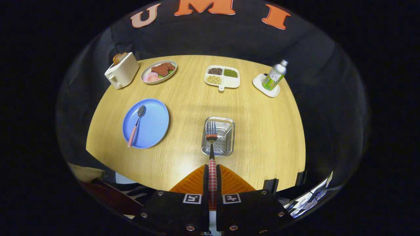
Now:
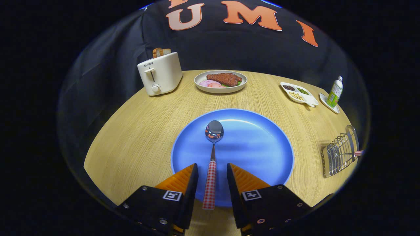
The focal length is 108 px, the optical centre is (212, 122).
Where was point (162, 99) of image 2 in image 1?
[124, 90]
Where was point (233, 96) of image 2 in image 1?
[161, 85]
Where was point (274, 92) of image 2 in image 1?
[196, 77]
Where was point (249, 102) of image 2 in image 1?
[168, 89]
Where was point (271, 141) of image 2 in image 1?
[164, 117]
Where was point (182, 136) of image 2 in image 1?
[127, 116]
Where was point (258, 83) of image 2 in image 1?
[189, 68]
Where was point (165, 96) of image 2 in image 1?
[125, 88]
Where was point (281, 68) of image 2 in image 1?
[229, 48]
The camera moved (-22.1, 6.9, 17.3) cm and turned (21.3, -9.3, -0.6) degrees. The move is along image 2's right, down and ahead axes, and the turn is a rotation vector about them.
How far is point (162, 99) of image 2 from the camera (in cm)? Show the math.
Match in image 1: (124, 90)
Lens distortion: too large to triangulate
Depth ≈ 34.2 cm
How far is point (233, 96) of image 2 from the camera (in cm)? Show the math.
Match in image 1: (161, 85)
Lens distortion: too large to triangulate
Depth ≈ 32.1 cm
